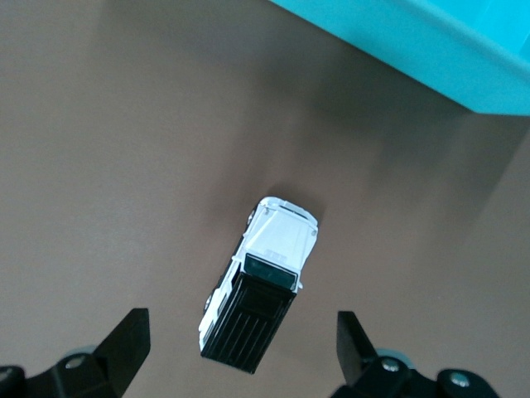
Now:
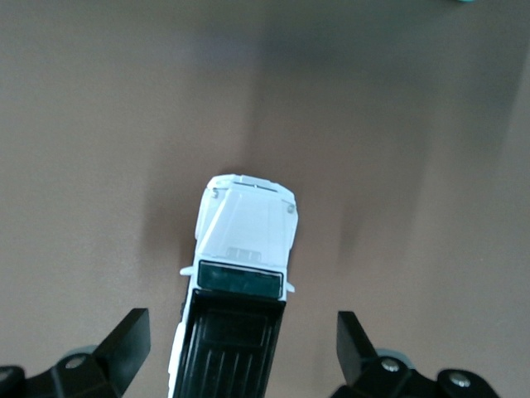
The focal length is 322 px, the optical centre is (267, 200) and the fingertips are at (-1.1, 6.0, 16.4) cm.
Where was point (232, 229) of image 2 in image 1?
[272, 237]
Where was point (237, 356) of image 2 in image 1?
[257, 320]
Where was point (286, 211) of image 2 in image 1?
[310, 234]
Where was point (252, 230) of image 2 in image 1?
[284, 241]
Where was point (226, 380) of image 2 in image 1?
[246, 333]
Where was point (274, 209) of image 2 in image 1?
[302, 230]
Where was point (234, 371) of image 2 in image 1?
[253, 329]
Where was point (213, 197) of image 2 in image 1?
[264, 213]
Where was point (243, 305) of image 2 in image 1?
[269, 289]
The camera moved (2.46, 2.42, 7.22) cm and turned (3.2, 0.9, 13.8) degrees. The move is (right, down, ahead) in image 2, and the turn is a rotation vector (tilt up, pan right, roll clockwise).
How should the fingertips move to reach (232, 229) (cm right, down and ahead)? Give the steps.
Same point in image 1: (272, 237)
Lens distortion: small
Corrected for the turn = (272, 237) rotated by (-3.2, -0.9, -13.8) degrees = (278, 253)
Shift in x = 278 - 232 = 46 px
Pixels from centre = 278 - 267 = 11 px
Depth = (focal length · move right - pixels from centre · move ahead) / shift = (322 · 2.46 - 11 · 7.22) / 46 = (792.12 - 79.42) / 46 = 712.7 / 46 = 15.5 cm
Right of the camera = (x - centre x) · depth / focal length = (232 - 267) · 15.5 / 322 = -1.7 cm
Down from the camera = (y - centre y) · depth / focal length = (229 - 200) · 15.5 / 322 = 1.4 cm
From the fingertips = (right, down, depth) - fingertips = (-1.7, 1.4, 15.5) - (-1.1, 6.0, 16.4) = (-0.6, -4.6, -0.9) cm
Between the fingers? no
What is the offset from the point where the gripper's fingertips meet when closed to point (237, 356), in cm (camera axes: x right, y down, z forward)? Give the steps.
Same point in image 1: (257, 320)
Lens distortion: small
Corrected for the turn = (257, 320) rotated by (-3.2, -0.9, -13.8) degrees = (283, 340)
Shift in x = 283 - 237 = 46 px
Pixels from centre = 283 - 267 = 16 px
Depth = (focal length · move right - pixels from centre · move ahead) / shift = (322 · 2.46 - 16 · 7.22) / 46 = (792.12 - 115.52) / 46 = 676.6 / 46 = 14.7 cm
Right of the camera = (x - centre x) · depth / focal length = (237 - 267) · 14.7 / 322 = -1.4 cm
Down from the camera = (y - centre y) · depth / focal length = (356 - 200) · 14.7 / 322 = 7.1 cm
From the fingertips = (right, down, depth) - fingertips = (-1.4, 7.1, 14.7) - (-1.1, 6.0, 16.4) = (-0.3, 1.1, -1.7) cm
Between the fingers? maybe
